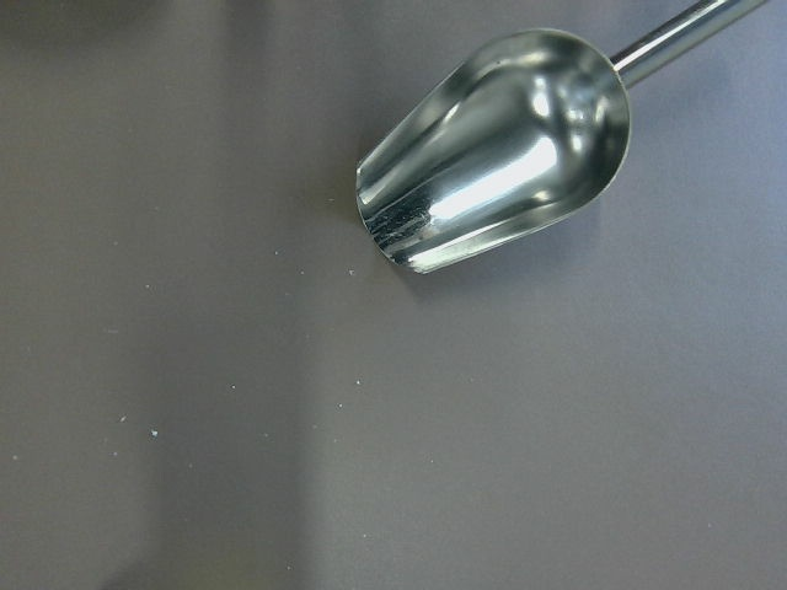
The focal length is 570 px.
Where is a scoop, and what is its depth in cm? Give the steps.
Location: (493, 154)
Opposite edges: (498, 39), (614, 175)
Size in the image = sqrt((614 - 498)^2 + (175 - 39)^2) = 179 px
Real size: about 9.1 cm
Distance from the camera = focal length * real size / size in the image = 570 * 9.1 / 179 = 29.0 cm
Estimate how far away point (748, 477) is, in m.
0.33
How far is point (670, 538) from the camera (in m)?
0.33
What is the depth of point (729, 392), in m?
0.33
